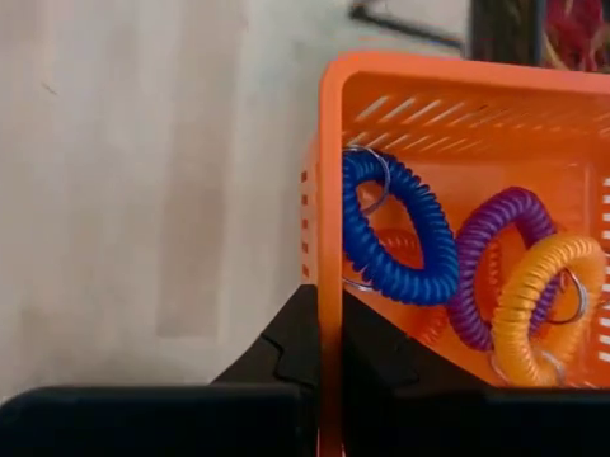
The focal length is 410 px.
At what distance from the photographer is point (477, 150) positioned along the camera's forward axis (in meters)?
0.17

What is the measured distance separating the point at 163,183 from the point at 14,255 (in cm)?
11.1

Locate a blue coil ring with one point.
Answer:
(386,229)

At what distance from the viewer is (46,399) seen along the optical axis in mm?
33

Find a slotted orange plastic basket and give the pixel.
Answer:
[481, 94]

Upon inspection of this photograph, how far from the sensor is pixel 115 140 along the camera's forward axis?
28.7 centimetres

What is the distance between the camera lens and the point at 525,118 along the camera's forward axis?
5.22 inches

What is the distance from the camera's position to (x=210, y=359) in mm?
333

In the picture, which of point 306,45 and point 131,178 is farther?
point 306,45

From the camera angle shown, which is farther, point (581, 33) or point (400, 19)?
point (400, 19)

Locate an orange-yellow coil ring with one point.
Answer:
(538, 305)

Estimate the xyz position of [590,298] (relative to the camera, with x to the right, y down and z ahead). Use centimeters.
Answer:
(12.1, 3.0, 18.1)

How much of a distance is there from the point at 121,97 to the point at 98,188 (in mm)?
68

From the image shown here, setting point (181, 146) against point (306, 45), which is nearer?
point (181, 146)

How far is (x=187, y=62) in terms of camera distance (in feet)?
1.00

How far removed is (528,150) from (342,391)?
14.1 cm

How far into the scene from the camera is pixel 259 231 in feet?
1.12

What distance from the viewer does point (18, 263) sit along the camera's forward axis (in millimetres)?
266

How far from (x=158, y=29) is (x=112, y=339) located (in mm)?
232

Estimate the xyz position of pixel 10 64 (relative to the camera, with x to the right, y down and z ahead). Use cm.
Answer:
(-19.3, -10.8, 25.5)

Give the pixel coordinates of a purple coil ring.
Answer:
[496, 248]
